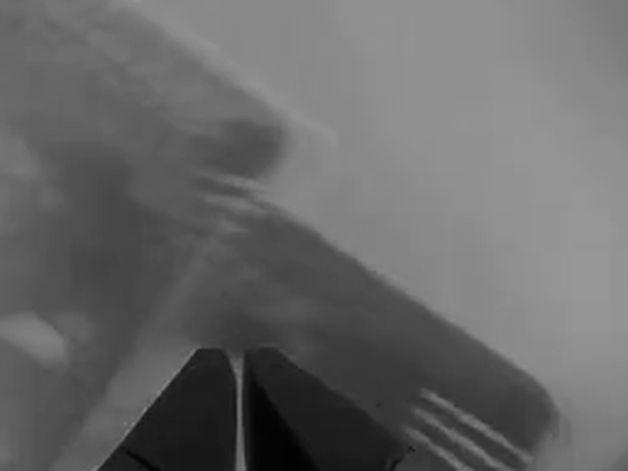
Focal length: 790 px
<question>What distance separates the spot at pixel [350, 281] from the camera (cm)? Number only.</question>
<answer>23.5</answer>
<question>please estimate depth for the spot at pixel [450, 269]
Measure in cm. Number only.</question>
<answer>28.9</answer>
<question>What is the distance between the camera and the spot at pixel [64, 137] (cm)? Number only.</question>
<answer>24.1</answer>
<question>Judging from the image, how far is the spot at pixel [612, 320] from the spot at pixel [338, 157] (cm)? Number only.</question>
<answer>11.6</answer>
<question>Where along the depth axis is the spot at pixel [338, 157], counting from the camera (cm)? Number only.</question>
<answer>27.7</answer>
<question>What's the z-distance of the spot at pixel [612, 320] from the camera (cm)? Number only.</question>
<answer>30.4</answer>
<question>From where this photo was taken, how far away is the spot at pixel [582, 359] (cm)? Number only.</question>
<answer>30.2</answer>
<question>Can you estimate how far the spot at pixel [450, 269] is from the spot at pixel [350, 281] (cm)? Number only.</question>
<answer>6.5</answer>
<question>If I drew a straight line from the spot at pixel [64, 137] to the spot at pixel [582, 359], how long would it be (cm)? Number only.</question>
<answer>19.7</answer>
